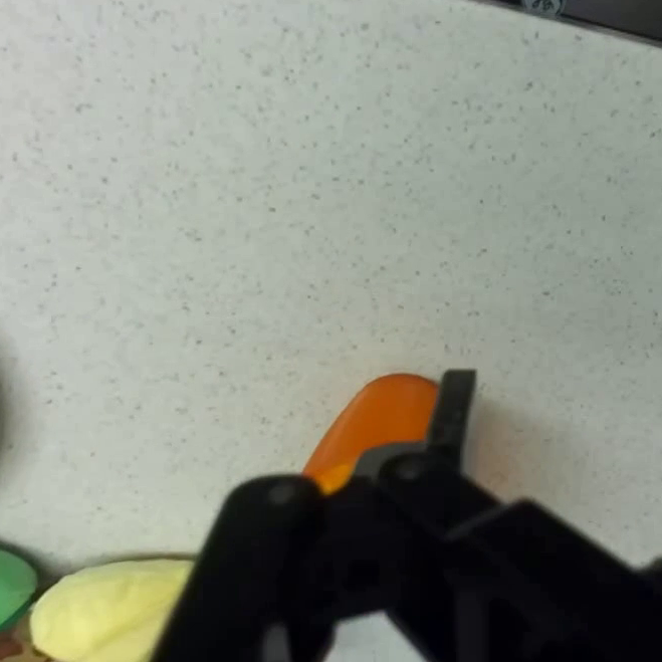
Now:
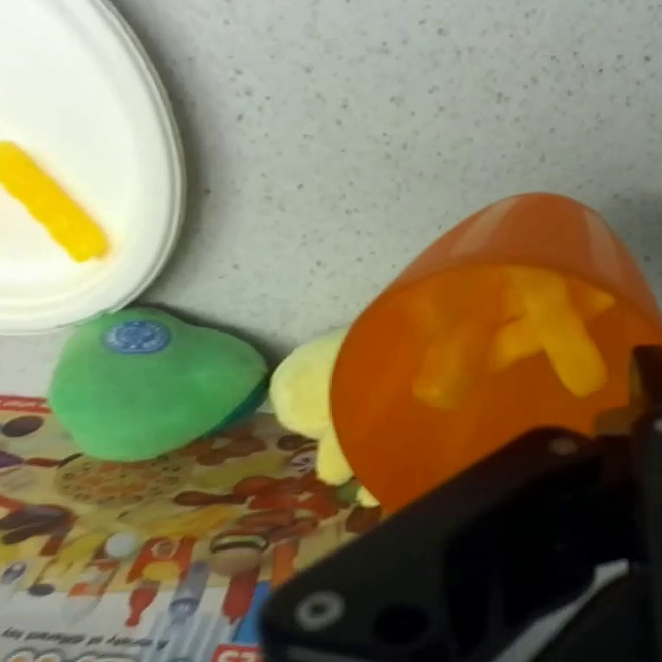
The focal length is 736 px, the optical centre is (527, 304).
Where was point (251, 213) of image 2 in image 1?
[47, 467]
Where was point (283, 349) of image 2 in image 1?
[57, 570]
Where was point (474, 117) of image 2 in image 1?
[242, 431]
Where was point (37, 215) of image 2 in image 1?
out of view
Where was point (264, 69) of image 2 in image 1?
[76, 376]
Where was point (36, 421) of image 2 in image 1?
out of view
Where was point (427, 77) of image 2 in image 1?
[208, 401]
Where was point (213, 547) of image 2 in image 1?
out of view
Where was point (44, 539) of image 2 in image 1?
out of view
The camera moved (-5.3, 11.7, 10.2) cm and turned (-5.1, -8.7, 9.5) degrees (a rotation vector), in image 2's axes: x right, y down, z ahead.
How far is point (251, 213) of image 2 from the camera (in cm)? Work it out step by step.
Match in image 1: (47, 467)
Lens distortion: small
With the camera's turn undone = (47, 467) rotated by (5.1, 8.7, -9.5) degrees = (224, 450)
Parallax in y = 450 - 213 = 237 px
Pixels from centre = 450 - 304 = 146 px
Depth = (focal length * move down - pixels from centre * move ahead) / parallax = (736 * 11.7 - 146 * 10.2) / 237 = (8611.2 - 1489.2) / 237 = 7122 / 237 = 30.1 cm
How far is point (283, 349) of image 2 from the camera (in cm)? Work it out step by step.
Match in image 1: (57, 570)
Lens distortion: small
With the camera's turn undone = (57, 570) rotated by (5.1, 8.7, -9.5) degrees = (251, 539)
Parallax in y = 539 - 349 = 190 px
Pixels from centre = 539 - 304 = 235 px
Depth = (focal length * move down - pixels from centre * move ahead) / parallax = (736 * 11.7 - 235 * 10.2) / 190 = (8611.2 - 2397) / 190 = 6214.2 / 190 = 32.7 cm
